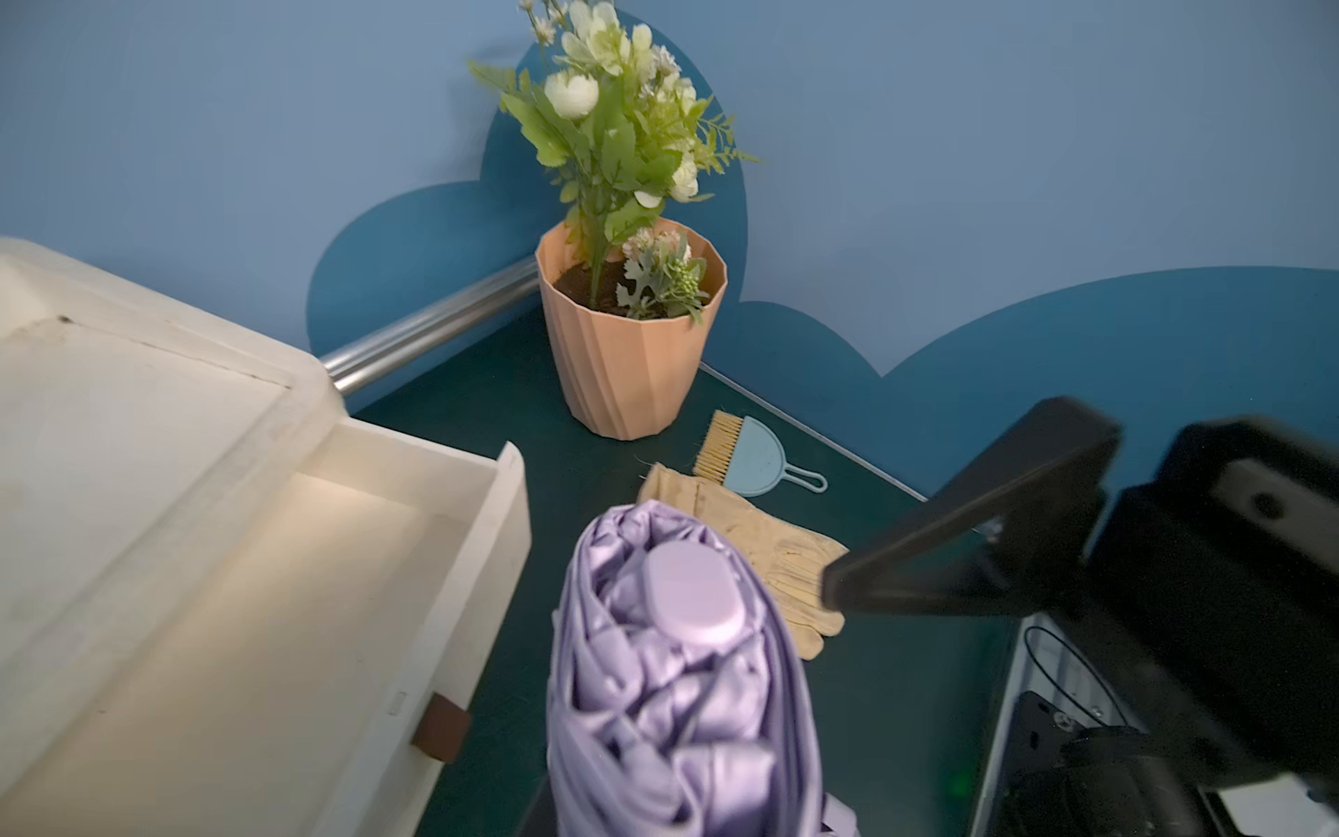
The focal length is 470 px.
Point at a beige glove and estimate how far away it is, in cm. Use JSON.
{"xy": [788, 553], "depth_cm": 49.9}
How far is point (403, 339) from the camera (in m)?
0.52
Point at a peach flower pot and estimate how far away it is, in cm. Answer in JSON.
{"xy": [625, 361], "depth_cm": 46.5}
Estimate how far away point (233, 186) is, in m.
0.38
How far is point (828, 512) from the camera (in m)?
0.55
